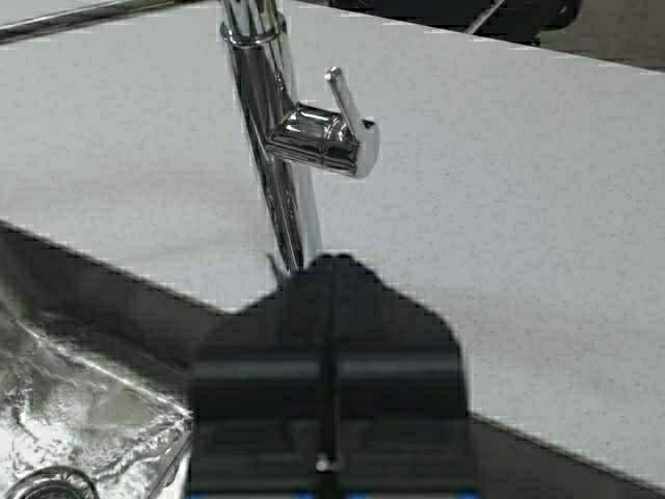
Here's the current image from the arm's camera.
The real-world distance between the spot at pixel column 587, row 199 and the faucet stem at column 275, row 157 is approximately 306mm.
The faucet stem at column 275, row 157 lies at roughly 442mm from the camera.
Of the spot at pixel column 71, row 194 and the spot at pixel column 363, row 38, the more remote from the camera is the spot at pixel column 363, row 38.
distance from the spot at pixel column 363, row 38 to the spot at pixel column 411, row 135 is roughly 182mm
